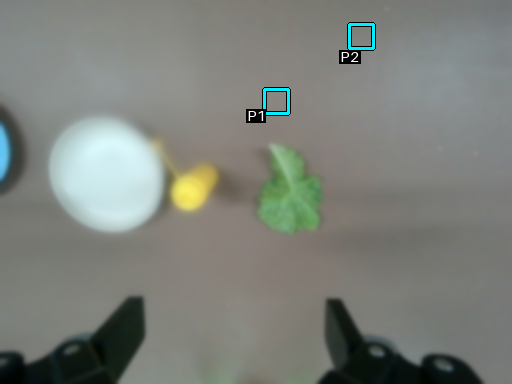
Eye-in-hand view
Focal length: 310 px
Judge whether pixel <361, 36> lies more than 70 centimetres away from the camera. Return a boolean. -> False
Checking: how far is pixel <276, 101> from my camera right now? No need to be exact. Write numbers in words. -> Fifty-two centimetres.
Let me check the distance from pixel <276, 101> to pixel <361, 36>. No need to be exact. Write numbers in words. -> Seventeen centimetres.
